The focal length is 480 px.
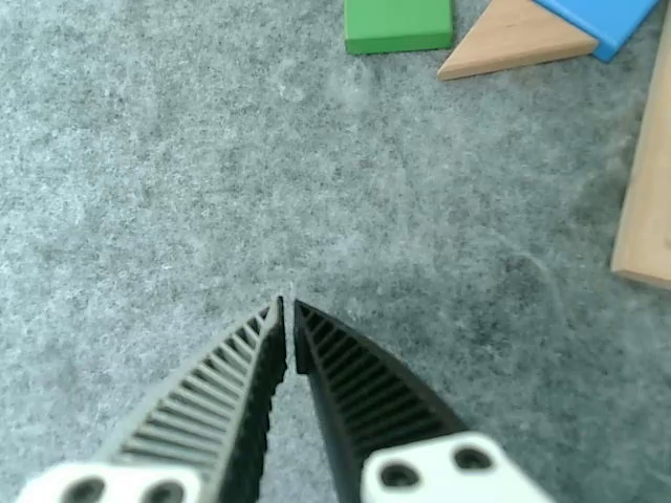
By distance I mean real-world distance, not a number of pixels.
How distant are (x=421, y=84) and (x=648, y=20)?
0.046 meters

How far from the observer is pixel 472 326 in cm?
8.9

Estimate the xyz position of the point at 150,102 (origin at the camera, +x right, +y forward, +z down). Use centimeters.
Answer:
(-3.8, 10.4, -3.1)

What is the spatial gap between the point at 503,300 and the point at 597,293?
0.054 ft

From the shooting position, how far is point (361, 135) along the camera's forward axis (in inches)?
3.84

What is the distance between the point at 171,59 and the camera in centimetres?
10.5

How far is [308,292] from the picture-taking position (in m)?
0.094

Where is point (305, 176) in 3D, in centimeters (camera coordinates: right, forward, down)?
(-0.4, 9.8, -1.4)

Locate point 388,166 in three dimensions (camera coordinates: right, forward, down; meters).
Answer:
(0.013, 0.096, -0.016)

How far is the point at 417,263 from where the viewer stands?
9.2 cm

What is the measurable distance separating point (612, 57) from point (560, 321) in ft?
0.168

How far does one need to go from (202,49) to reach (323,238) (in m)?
0.050

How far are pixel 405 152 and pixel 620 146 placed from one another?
0.040 metres

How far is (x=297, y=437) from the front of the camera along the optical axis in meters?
0.089

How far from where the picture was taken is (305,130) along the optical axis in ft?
0.325

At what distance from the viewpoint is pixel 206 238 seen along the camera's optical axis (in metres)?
0.098

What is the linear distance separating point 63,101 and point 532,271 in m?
0.105

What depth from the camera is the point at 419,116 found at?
9.7cm
